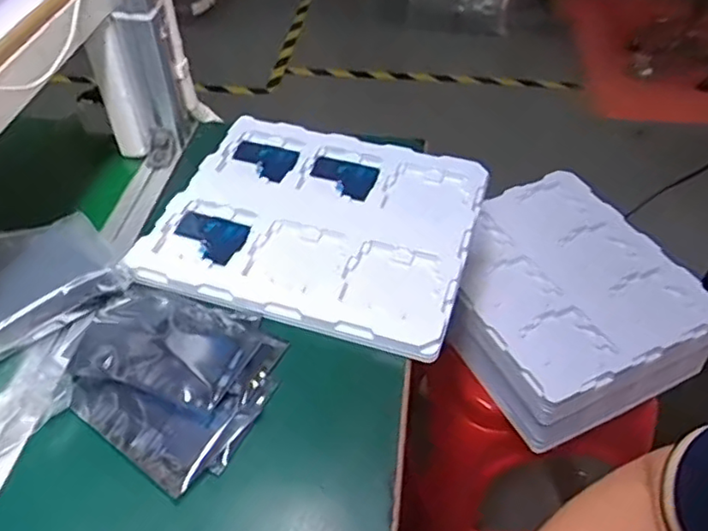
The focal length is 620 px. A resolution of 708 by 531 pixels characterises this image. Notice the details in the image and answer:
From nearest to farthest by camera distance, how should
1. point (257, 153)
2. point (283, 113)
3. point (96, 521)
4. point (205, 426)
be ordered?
point (96, 521) < point (205, 426) < point (257, 153) < point (283, 113)

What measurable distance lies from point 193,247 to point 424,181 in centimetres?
27.3

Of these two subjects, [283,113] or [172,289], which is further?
[283,113]

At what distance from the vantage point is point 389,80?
7.595 ft

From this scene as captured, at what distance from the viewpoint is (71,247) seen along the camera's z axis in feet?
2.01

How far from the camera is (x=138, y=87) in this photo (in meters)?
0.70

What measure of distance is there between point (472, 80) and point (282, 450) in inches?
80.50

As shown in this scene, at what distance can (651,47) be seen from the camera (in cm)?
234.5

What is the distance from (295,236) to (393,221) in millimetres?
105

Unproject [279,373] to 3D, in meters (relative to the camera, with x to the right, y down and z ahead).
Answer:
(-0.065, 0.095, 0.543)

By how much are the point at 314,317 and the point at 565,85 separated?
202.6 centimetres

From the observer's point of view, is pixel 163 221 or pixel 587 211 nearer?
pixel 163 221

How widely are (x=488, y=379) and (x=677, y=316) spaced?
0.24 m

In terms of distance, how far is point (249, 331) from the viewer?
561mm

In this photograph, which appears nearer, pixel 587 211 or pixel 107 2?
pixel 107 2

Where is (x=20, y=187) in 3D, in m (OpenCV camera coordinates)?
(-0.453, -0.105, 0.840)

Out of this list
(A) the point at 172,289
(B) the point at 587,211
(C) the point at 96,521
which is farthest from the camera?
(B) the point at 587,211

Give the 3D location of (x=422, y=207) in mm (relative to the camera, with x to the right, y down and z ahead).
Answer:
(76, -64, 688)

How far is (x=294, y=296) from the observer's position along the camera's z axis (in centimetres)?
58.6

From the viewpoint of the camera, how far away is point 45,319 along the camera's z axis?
56.1 centimetres

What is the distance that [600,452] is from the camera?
0.86 m

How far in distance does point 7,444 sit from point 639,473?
46.8cm

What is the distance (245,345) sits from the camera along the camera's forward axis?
1.809ft
